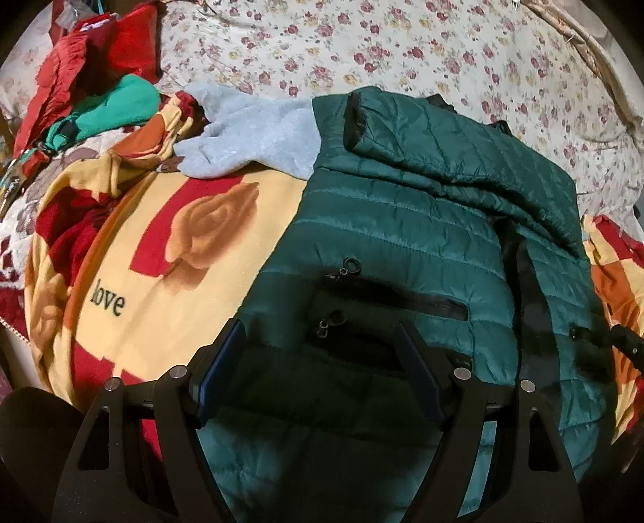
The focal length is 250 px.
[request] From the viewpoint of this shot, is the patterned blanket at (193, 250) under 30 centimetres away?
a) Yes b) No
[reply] a
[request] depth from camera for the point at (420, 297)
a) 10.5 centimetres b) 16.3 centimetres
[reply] b
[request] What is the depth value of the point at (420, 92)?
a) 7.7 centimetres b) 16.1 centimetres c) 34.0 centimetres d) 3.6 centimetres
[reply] c
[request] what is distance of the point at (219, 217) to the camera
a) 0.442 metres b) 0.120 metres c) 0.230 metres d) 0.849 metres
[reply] c
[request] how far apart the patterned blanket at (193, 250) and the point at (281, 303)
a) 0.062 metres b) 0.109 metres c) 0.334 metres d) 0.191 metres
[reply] b
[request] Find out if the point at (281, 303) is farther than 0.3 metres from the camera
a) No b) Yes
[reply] a
